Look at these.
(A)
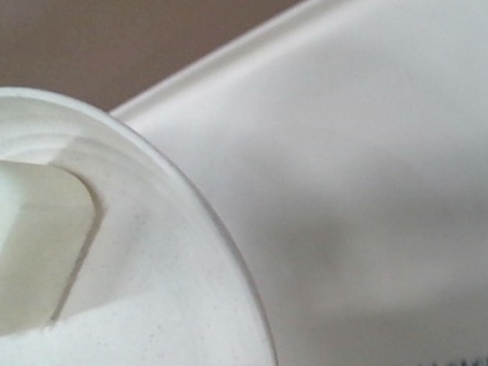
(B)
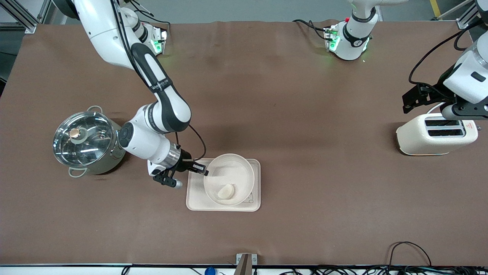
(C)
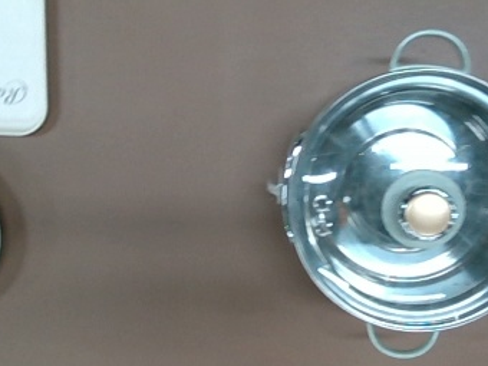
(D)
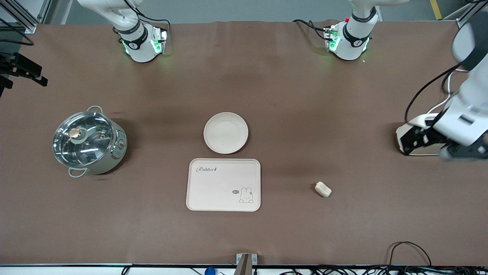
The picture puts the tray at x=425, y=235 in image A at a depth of 0.227 m.
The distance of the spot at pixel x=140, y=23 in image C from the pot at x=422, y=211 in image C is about 0.389 m.
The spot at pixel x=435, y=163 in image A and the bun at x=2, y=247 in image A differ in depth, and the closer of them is the bun at x=2, y=247 in image A.
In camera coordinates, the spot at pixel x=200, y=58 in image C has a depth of 0.640 m.
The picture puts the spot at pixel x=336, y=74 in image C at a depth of 0.616 m.
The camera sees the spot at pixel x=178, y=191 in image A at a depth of 0.181 m.
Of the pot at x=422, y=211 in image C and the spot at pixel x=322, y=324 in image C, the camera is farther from the spot at pixel x=322, y=324 in image C.
